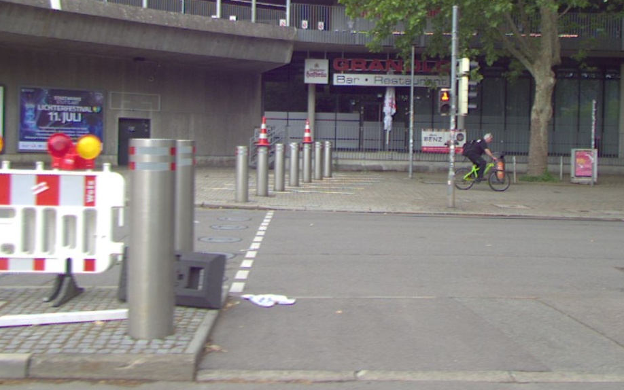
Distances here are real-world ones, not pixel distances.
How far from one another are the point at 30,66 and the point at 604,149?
2555 centimetres

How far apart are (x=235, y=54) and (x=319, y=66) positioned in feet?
14.4

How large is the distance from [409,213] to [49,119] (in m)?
20.0

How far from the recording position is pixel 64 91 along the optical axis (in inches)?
1123

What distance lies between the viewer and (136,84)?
30.6m

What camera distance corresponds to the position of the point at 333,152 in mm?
30677

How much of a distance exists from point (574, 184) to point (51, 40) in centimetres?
2081

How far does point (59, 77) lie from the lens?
28471 millimetres

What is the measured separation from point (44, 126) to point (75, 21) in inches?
218

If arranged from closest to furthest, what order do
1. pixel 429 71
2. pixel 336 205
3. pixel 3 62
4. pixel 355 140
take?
1. pixel 336 205
2. pixel 3 62
3. pixel 429 71
4. pixel 355 140

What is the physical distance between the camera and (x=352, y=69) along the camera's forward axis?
31.6m

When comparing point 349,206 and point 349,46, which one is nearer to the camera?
point 349,206

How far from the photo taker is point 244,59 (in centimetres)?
3125

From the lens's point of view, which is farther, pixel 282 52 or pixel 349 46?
pixel 349 46

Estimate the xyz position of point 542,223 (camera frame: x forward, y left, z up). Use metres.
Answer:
(12.46, -4.19, -0.48)

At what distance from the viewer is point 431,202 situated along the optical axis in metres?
16.4

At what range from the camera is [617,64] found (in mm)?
33506

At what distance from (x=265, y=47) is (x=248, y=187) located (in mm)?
12568

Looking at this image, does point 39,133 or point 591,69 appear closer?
point 39,133

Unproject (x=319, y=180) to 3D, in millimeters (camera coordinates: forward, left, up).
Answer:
(20746, -228, 448)

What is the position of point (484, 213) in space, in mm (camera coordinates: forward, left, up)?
(14477, -3678, -343)

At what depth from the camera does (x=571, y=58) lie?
33.4m

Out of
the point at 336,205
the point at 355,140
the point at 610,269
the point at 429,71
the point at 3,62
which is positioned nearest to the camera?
the point at 610,269
